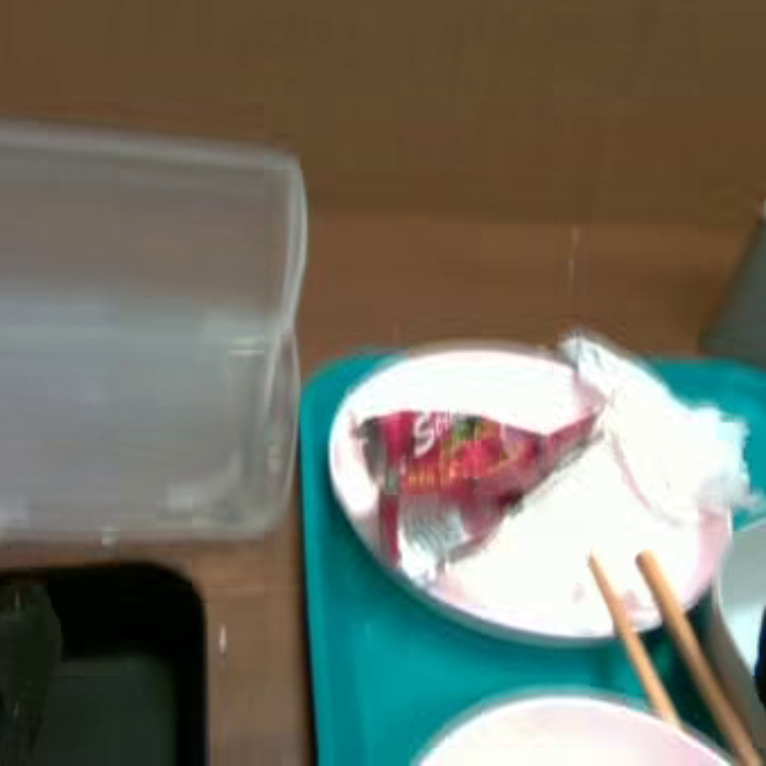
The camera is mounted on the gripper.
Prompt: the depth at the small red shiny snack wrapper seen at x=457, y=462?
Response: 280 mm

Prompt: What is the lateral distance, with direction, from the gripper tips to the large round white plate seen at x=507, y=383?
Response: 53 mm right

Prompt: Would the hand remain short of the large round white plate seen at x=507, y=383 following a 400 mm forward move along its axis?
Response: no

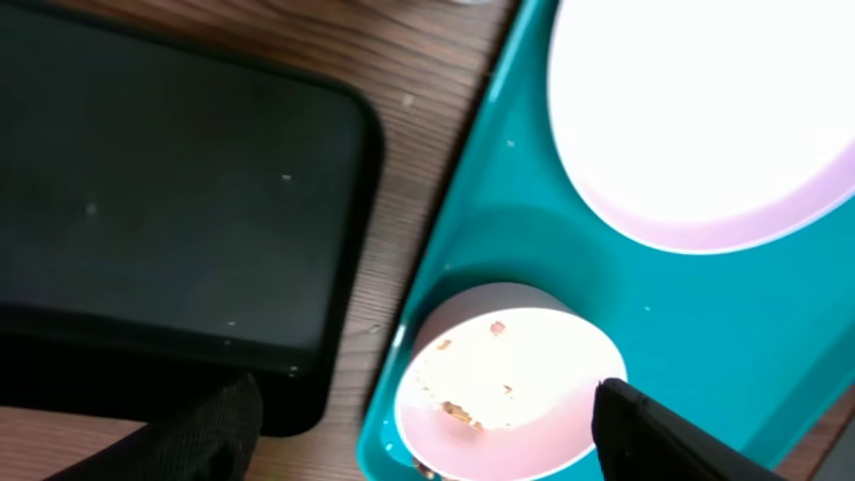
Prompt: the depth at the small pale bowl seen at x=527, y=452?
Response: 254 mm

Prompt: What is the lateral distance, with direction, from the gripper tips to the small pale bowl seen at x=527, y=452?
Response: 59 mm right

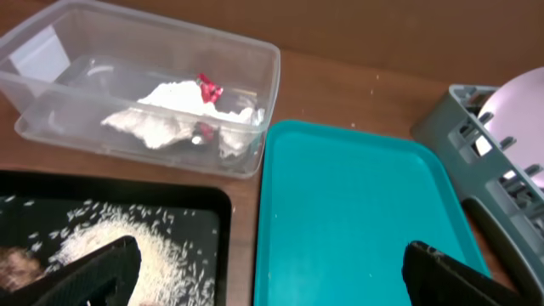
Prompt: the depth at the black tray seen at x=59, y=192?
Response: 303 mm

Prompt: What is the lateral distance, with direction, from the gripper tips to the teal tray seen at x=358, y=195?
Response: 124 mm right

